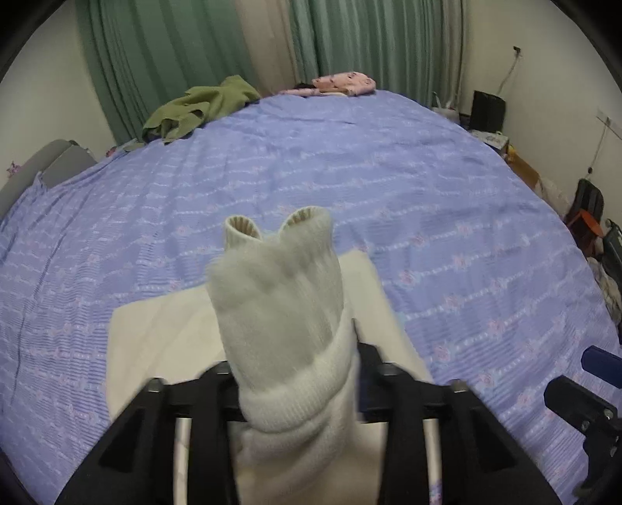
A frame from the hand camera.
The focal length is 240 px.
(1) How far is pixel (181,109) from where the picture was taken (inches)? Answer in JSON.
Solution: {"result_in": 31.4}
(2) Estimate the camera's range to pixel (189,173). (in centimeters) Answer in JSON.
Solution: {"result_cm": 48.3}
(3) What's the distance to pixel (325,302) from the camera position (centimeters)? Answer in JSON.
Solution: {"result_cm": 7.8}
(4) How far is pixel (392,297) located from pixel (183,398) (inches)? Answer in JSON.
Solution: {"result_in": 9.1}
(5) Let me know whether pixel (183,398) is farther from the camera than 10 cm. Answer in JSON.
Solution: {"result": false}
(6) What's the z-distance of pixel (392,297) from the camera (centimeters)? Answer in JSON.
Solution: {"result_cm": 25.1}
